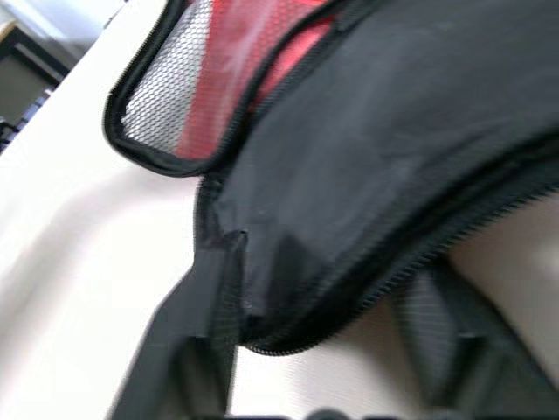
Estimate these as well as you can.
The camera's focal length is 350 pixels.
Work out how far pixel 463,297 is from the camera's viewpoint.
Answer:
6.4cm from the camera.
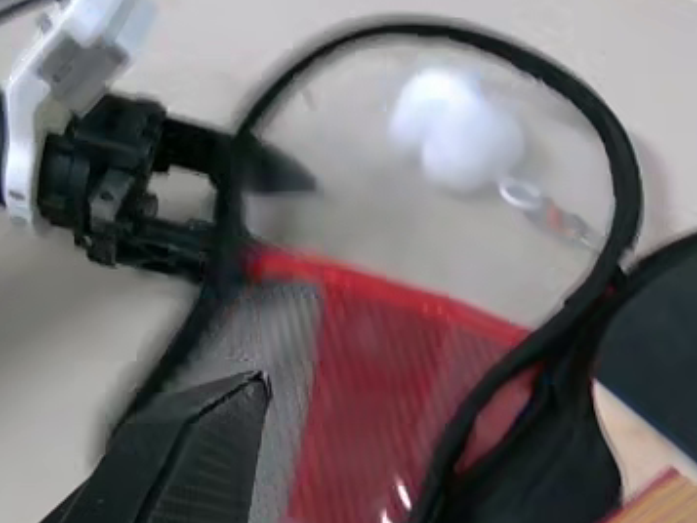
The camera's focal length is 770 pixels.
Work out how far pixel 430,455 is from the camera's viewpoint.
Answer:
26.7cm from the camera.
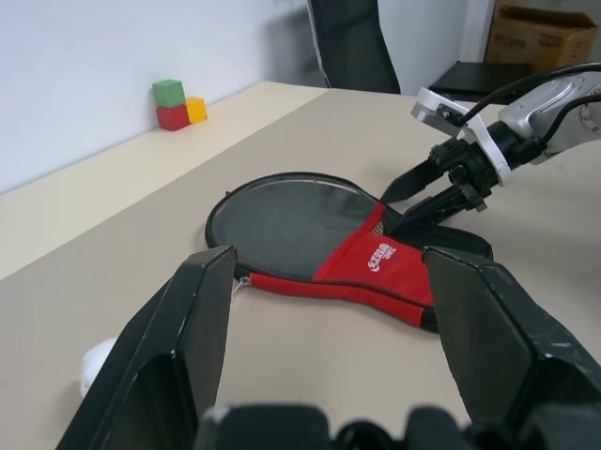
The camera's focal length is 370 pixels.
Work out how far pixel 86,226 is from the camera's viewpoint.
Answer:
45.2cm from the camera.
